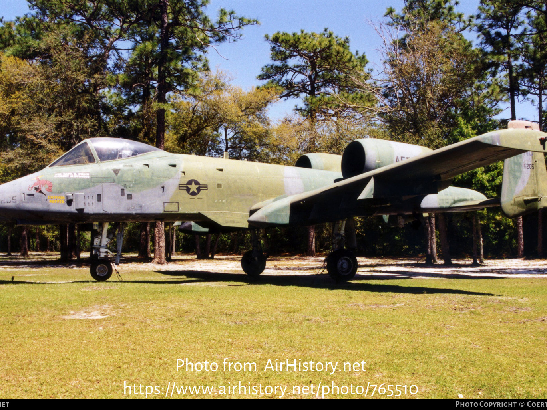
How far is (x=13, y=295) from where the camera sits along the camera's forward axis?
9553 mm

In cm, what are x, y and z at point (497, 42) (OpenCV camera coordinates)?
(1350, -979, 2710)

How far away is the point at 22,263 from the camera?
24840 mm

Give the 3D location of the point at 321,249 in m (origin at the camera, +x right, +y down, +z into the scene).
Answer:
(4.32, 4.00, 40.40)

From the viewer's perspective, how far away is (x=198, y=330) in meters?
6.31

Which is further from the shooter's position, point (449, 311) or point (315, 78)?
point (315, 78)

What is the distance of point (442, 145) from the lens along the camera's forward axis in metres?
21.6

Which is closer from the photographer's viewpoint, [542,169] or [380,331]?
[380,331]

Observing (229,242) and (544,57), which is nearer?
(544,57)

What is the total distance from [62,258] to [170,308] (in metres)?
21.6

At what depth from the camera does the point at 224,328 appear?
648 cm

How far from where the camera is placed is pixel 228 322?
271 inches

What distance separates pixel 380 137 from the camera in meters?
27.0

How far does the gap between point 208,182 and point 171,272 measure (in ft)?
18.6

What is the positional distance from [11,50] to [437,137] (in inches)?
990

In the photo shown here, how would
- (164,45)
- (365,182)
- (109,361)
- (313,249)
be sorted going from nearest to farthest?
(109,361), (365,182), (164,45), (313,249)

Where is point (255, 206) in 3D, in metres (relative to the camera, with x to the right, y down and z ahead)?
(-0.56, 0.04, 13.71)

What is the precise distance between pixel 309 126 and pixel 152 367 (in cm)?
2794

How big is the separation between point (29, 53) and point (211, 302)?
84.2ft

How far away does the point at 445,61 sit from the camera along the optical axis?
24446mm

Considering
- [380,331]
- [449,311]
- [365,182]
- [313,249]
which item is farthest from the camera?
[313,249]

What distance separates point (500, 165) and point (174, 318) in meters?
19.0

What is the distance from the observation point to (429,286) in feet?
39.5
